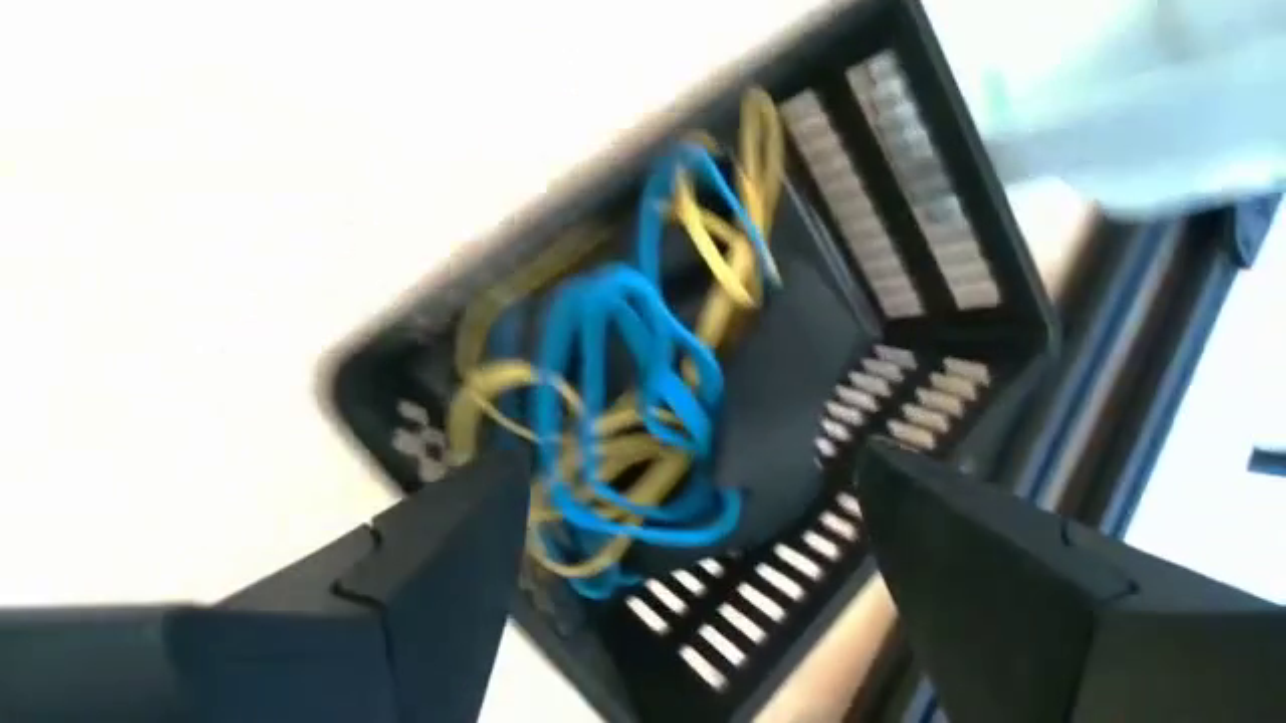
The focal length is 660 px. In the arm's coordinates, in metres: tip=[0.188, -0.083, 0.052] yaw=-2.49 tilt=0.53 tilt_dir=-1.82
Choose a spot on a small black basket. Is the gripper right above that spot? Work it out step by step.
Small black basket: at (844, 262)
Spot straight below the gripper: (612, 435)
Error right in the image ≈ 0.092 m
Error up in the image ≈ 0.045 m
Image right, in the arm's axes = (cos(yaw), sin(yaw)) = (cos(-2.49), sin(-2.49)) = (-0.795, -0.606)
Image up, in the arm's axes = (-sin(yaw), cos(yaw)) = (0.606, -0.795)
Move = error right × image right + error up × image up = 0.092 × (-0.795, -0.606) + 0.045 × (0.606, -0.795) = (-0.046, -0.092) m
New position = tip + move = (0.188, -0.083) + (-0.046, -0.092) = (0.142, -0.175) m
Distance to move = √((-0.046)² + (-0.092)²) = 0.103 m
Lined up (within 0.02 m)? 0.103 ≥ 0.02, so no
